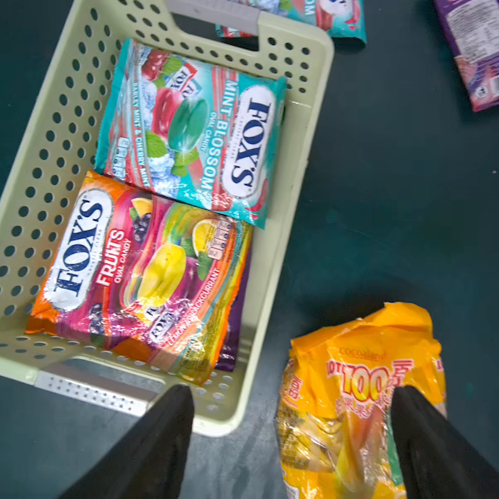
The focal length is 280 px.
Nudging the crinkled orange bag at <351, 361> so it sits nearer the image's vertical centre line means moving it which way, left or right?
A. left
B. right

A. left

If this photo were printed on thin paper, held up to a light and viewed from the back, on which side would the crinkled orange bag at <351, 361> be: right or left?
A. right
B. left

B. left

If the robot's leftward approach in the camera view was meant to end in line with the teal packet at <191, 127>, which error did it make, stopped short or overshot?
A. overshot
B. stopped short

B. stopped short

